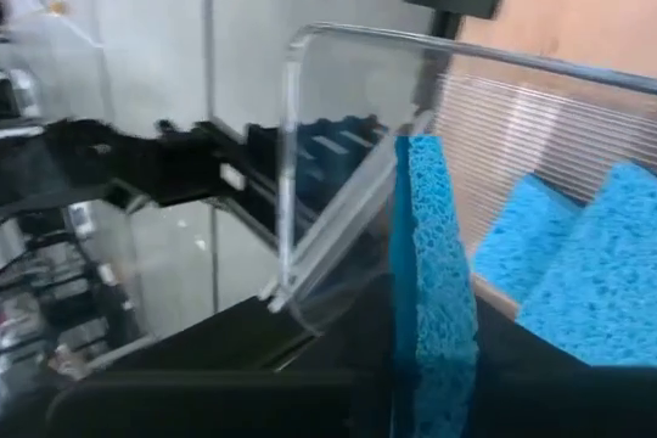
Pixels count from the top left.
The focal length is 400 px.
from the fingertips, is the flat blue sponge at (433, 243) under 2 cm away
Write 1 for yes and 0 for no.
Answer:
0
